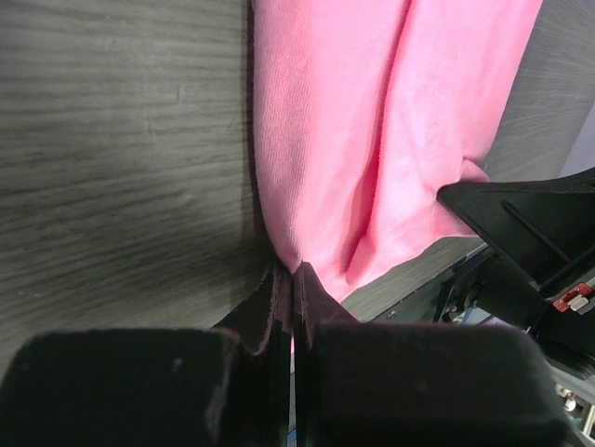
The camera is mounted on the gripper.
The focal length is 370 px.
1. Let me know whether the spot at pixel [139, 36] is farther from the camera than 6 in.
(A) Yes
(B) No
B
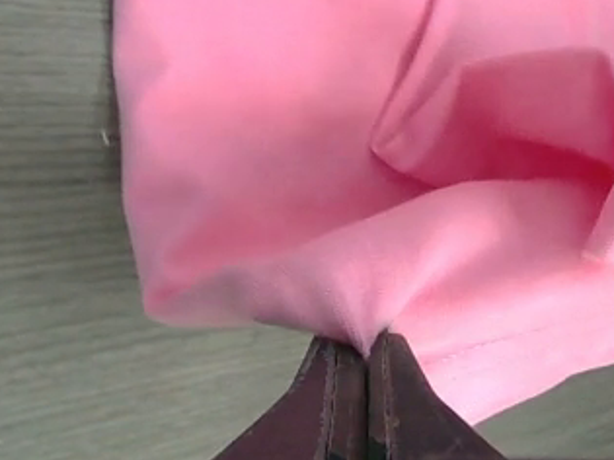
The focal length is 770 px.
2. Let me know whether the spot at pixel [377, 117] is farther from the camera than 19 in.
(A) Yes
(B) No
B
